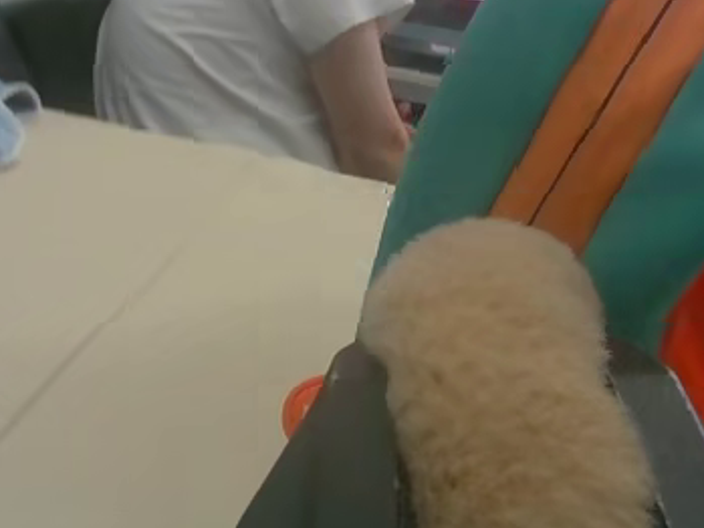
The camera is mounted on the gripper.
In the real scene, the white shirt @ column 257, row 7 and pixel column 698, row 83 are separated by 88.8 centimetres, point to point.
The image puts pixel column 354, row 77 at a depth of 93.9 centimetres.
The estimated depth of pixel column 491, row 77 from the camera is 11.3 centimetres.
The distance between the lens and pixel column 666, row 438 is 6.4 centimetres.
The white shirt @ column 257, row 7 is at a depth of 93.6 centimetres.
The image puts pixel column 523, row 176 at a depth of 11.1 centimetres.
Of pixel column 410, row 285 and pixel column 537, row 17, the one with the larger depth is pixel column 537, row 17.
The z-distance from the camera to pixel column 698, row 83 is 10.6 centimetres.
